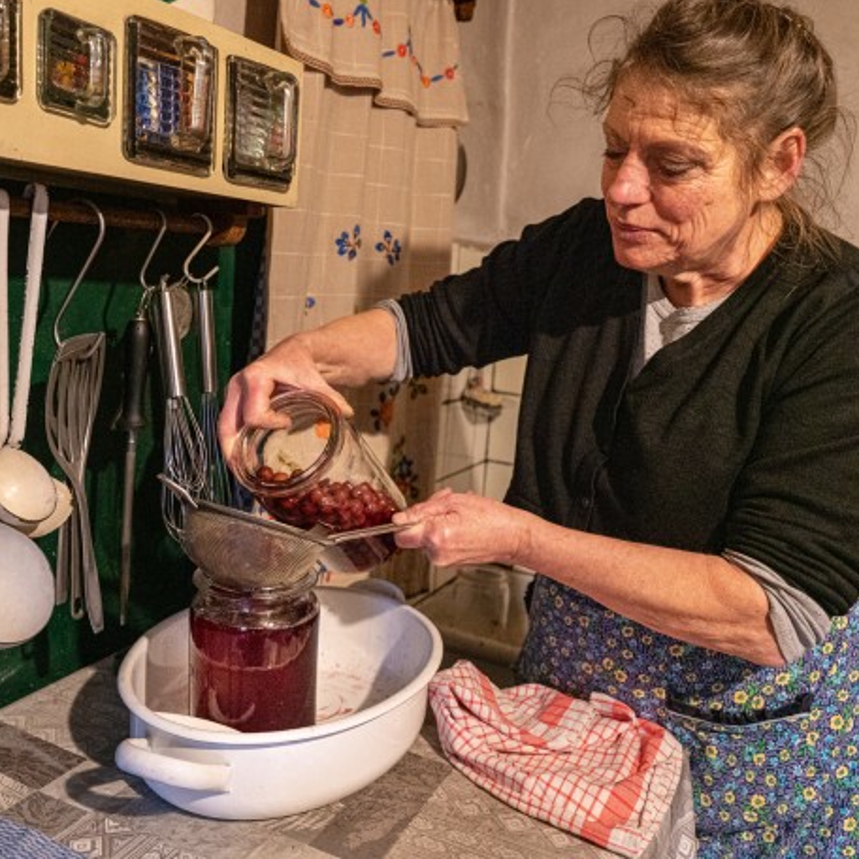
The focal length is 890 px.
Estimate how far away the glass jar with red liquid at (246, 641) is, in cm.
78.3
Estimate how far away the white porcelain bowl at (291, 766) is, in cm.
74.1
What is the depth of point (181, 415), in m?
1.082
